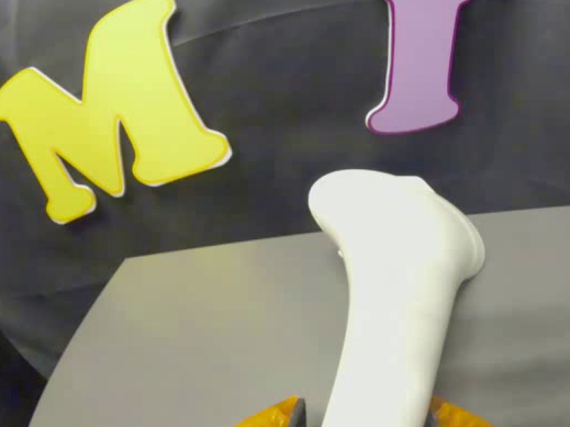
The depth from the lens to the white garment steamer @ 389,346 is 5 in.
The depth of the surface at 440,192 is 22 in.
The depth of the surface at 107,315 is 10 in.
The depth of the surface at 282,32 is 16 in.
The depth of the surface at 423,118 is 19 in.
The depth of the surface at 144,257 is 13 in.
